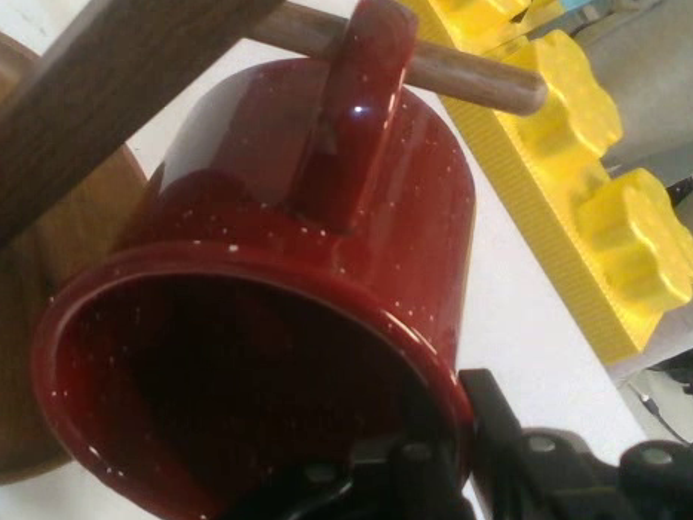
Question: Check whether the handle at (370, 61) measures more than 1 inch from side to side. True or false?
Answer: false

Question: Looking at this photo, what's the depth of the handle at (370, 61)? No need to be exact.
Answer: 6 inches

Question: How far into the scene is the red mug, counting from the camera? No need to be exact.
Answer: 9 inches

